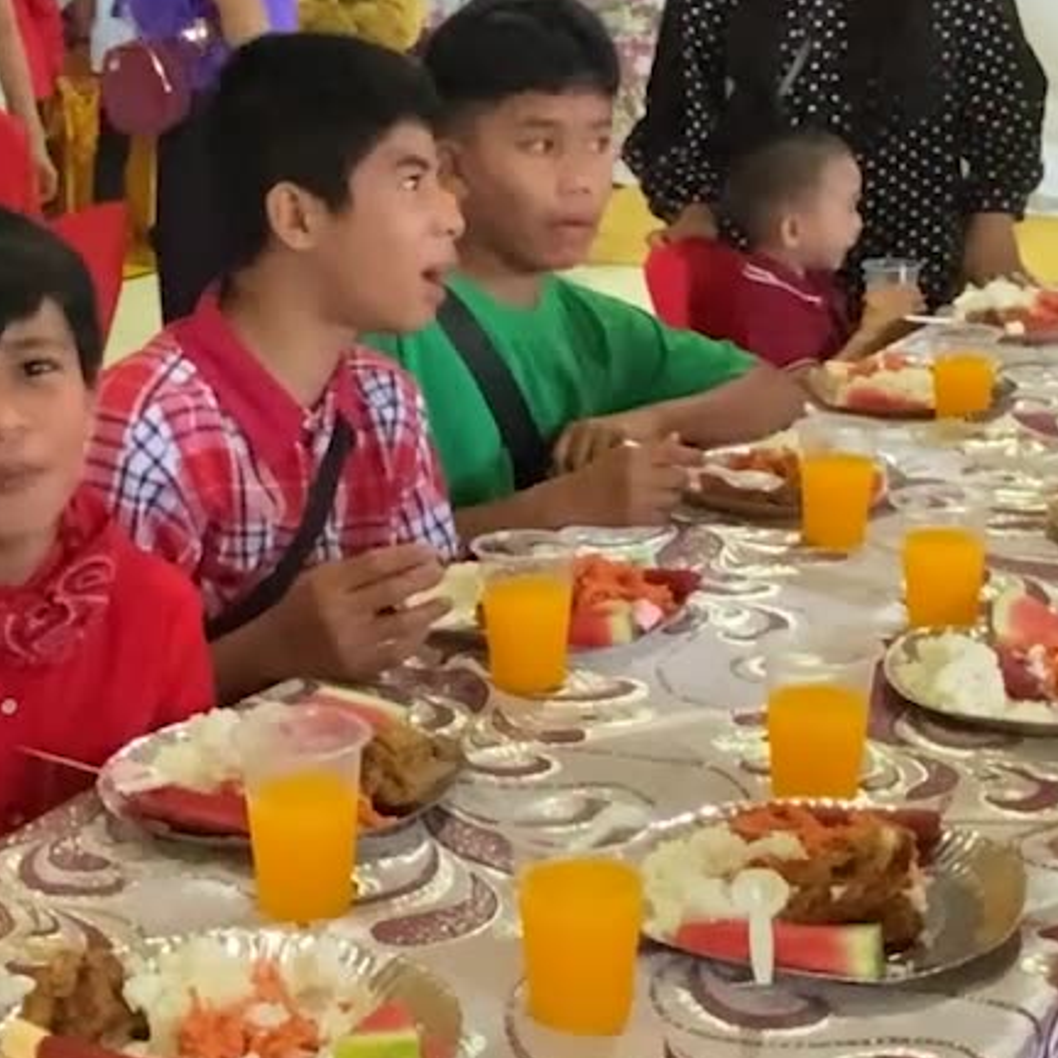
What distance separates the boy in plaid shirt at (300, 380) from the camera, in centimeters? 247.7 cm
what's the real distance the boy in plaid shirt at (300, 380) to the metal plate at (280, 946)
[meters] 0.982 m
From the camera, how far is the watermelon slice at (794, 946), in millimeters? 1580 mm
